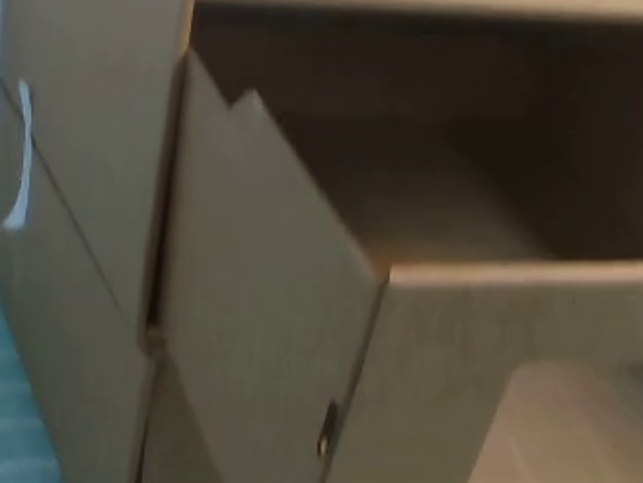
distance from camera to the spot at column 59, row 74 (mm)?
555

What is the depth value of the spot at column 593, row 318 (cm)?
32.4

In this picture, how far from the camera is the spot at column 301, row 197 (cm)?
32.6

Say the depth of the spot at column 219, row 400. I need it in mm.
392

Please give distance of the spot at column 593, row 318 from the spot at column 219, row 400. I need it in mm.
131

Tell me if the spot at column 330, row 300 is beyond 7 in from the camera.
yes

